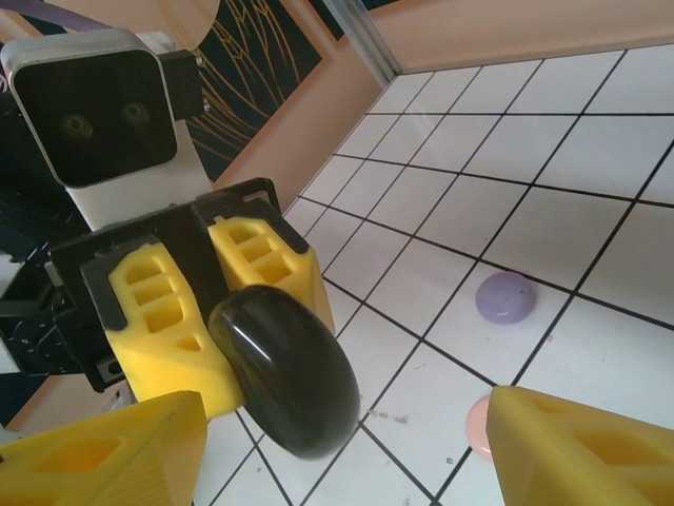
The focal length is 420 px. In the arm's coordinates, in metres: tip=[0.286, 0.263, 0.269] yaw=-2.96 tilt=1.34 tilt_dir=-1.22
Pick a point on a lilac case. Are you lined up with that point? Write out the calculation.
Lilac case: at (506, 298)
Where the gripper would land if lowered vertically: below the image
Offset right in the image: about 0.011 m
Offset up in the image: about 0.193 m
Image right, in the arm's axes = (cos(yaw), sin(yaw)) = (cos(-2.96), sin(-2.96)) = (-0.984, -0.181)
Image up, in the arm's axes = (-sin(yaw), cos(yaw)) = (0.181, -0.984)
Move = offset right * image right + offset up * image up = 0.011 * (-0.984, -0.181) + 0.193 * (0.181, -0.984) = (0.024, -0.192) m
New position = tip + move = (0.286, 0.263) + (0.024, -0.192) = (0.310, 0.071) m
Distance to move = sqrt(0.024^2 + (-0.192)^2) = 0.193 m
Lined up (within 0.02 m)? 0.193 >= 0.02, so no
